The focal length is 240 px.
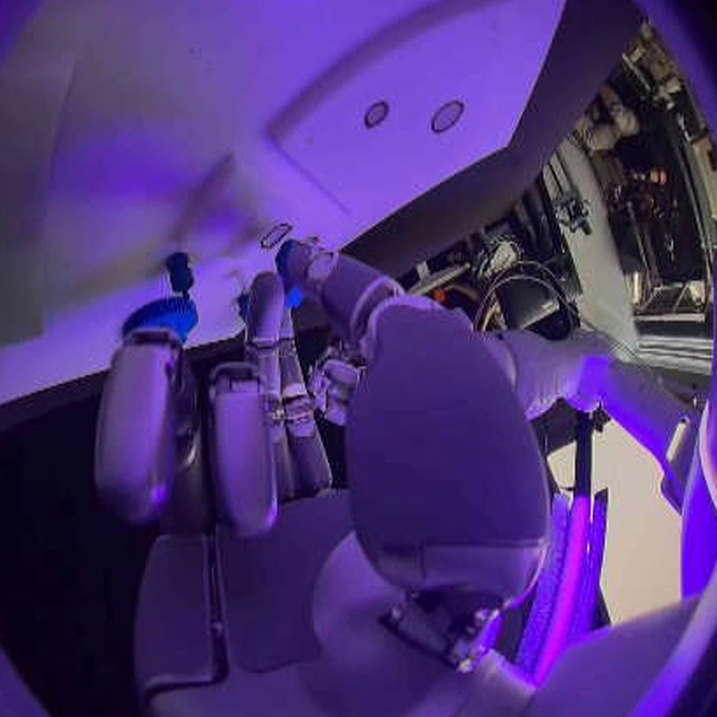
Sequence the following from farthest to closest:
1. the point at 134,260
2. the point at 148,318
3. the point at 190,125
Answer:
the point at 148,318 > the point at 134,260 > the point at 190,125

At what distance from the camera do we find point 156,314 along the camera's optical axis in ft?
0.401

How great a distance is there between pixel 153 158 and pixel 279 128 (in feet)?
0.168

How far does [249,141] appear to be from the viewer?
75 millimetres

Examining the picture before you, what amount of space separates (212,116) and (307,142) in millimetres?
42

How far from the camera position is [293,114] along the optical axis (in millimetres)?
73

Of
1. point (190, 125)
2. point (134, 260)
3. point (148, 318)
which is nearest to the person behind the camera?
point (190, 125)

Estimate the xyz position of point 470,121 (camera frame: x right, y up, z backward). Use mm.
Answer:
(77, 124, -118)

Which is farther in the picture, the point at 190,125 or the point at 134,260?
the point at 134,260

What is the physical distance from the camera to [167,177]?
0.064 metres

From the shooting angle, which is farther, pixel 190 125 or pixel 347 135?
pixel 347 135

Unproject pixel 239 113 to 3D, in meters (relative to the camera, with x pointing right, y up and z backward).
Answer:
(-0.042, 0.073, -0.062)

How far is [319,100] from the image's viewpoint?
70 mm

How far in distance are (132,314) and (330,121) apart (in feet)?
0.528

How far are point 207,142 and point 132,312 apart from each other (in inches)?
4.67

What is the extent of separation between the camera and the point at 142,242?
0.080 meters

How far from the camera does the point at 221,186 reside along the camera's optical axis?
0.087 m

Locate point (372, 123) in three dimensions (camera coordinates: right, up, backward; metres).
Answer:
(0.009, 0.090, -0.092)

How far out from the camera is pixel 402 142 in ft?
0.380

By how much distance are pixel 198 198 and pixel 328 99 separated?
0.224 ft

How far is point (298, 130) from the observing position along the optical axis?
7.7cm
